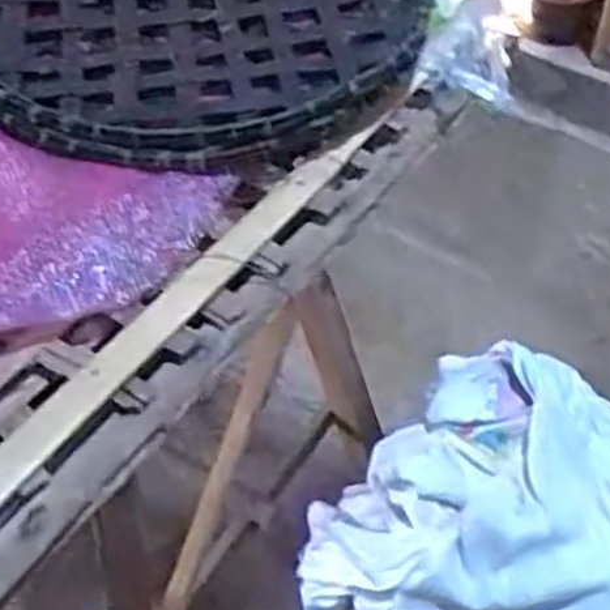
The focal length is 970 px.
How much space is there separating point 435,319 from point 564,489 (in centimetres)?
29.4

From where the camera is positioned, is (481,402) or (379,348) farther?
(379,348)

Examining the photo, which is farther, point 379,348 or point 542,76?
point 379,348

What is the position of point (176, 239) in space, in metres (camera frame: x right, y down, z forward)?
(-0.082, -0.043, 0.635)

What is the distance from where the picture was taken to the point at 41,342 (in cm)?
59.8

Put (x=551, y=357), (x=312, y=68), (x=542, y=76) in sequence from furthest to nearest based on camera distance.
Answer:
1. (x=551, y=357)
2. (x=542, y=76)
3. (x=312, y=68)

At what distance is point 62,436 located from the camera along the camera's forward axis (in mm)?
557

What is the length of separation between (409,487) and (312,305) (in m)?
0.266

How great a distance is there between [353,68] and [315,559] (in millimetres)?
831

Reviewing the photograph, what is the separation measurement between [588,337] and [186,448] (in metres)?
0.741

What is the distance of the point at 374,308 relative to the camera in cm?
144.6

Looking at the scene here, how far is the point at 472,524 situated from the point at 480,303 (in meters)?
0.282

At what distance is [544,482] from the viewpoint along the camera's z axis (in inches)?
46.83

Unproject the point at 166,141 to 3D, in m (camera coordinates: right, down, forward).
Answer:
(-0.091, -0.108, 0.645)

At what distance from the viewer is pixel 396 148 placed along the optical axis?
2.344ft

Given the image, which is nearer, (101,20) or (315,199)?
(315,199)

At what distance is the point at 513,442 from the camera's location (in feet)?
3.984

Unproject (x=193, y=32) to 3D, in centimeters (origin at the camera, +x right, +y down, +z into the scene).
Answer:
(-8.5, -21.0, 74.5)

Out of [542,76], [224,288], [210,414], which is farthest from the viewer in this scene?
[210,414]

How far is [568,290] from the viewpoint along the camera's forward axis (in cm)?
116.1

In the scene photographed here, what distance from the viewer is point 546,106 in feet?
3.383

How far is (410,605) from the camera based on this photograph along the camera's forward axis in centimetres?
119.1

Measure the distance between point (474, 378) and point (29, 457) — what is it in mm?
830
